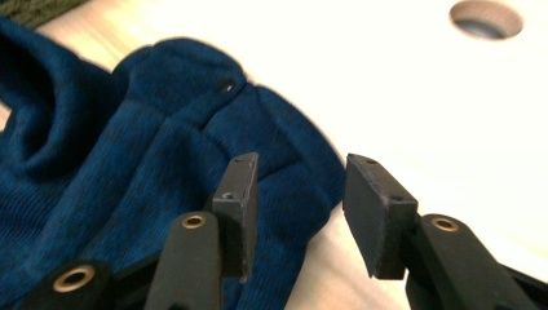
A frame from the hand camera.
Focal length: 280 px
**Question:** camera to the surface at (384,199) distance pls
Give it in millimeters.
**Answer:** Around 69 mm.

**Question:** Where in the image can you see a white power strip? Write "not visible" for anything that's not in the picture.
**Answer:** not visible

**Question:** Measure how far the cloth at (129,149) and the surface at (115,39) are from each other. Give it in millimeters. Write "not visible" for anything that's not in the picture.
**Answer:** Around 146 mm.

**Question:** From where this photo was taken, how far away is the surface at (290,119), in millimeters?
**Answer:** Around 164 mm.

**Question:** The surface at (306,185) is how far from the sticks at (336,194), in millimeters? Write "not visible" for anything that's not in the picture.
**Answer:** not visible

